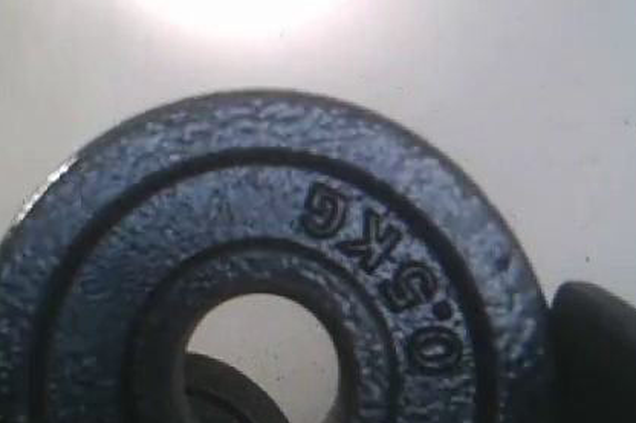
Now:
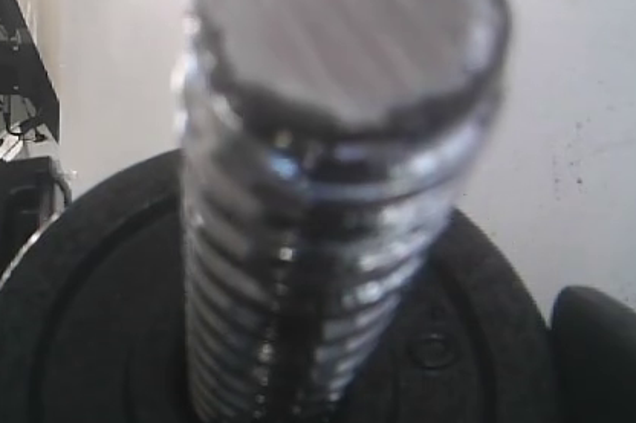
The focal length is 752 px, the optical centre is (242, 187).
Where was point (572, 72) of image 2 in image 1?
hidden
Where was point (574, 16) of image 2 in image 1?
hidden
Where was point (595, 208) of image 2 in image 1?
hidden
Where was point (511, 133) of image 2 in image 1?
hidden
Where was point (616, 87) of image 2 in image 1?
hidden
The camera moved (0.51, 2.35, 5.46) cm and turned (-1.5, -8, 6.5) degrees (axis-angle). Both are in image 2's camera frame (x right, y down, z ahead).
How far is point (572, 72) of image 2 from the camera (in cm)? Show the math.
In image 1: hidden, so can't triangulate
Depth by eye ≈ 17.8 cm
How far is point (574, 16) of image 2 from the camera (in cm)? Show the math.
In image 1: hidden, so can't triangulate
Depth by eye ≈ 17.8 cm
